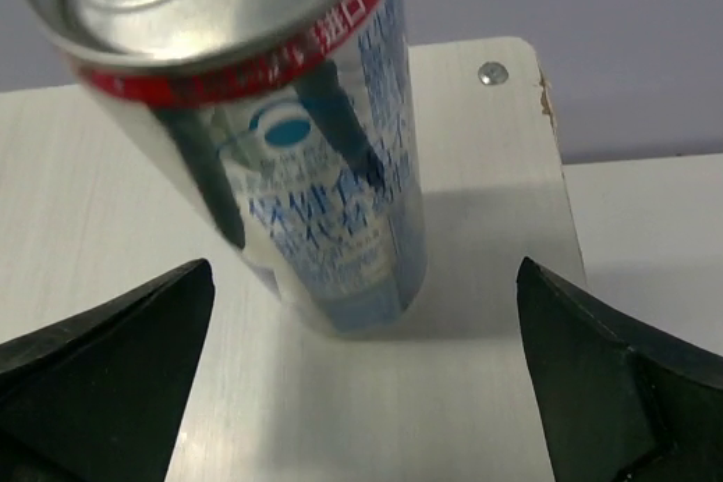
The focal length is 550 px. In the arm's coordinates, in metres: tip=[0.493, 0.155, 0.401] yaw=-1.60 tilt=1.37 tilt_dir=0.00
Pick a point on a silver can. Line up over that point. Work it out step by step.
Silver can: at (226, 10)
Going straight down, the gripper lands at: (362, 274)
Offset right in the image ≈ 0.000 m
Offset up in the image ≈ -0.004 m
Image right, in the arm's axes = (cos(yaw), sin(yaw)) = (cos(-1.60), sin(-1.60)) = (-0.029, -1.000)
Image up, in the arm's axes = (-sin(yaw), cos(yaw)) = (1.000, -0.029)
Move = offset right * image right + offset up * image up = 0.000 * (-0.029, -1.000) + (-0.004) * (1.000, -0.029) = (-0.004, 0.000) m
New position = tip + move = (0.493, 0.155) + (-0.004, 0.000) = (0.489, 0.155) m
Distance to move = sqrt((-0.004)^2 + 0.000^2) = 0.004 m
Already lined up (within 0.02 m)? 0.004 < 0.02, so yes
